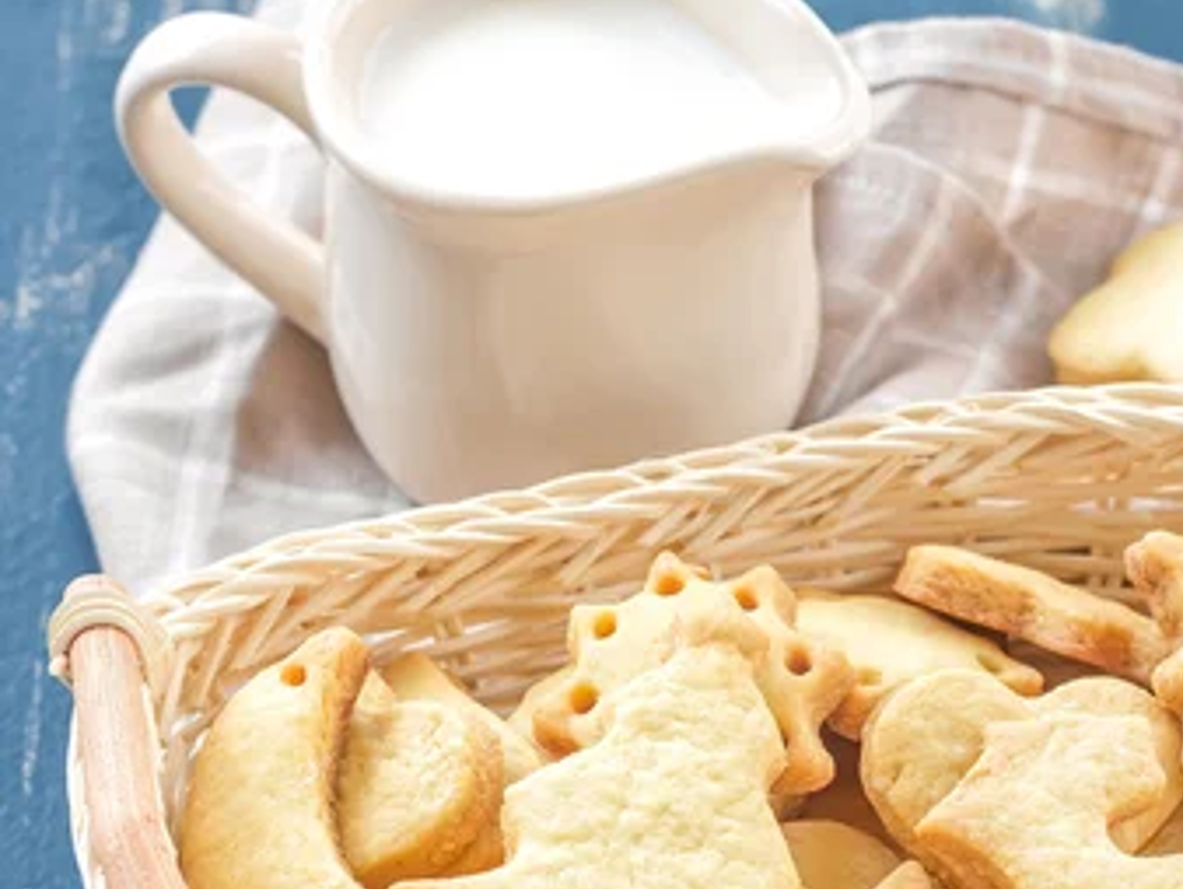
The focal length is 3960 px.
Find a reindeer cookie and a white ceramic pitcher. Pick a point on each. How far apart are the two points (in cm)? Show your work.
Reindeer cookie: pixel (1100, 887), depth: about 68.7 cm
White ceramic pitcher: pixel (530, 271), depth: about 76.3 cm
Difference in the image plane: about 15.6 cm
Depth difference = 76.3 - 68.7 = 7.6 cm
Distance = sqrt(difference in the image plane^2 + depth difference^2) = sqrt(15.6^2 + 7.6^2) = 17.4 cm
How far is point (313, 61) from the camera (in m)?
0.766
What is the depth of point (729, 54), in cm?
78.2
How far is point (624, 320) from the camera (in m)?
0.776
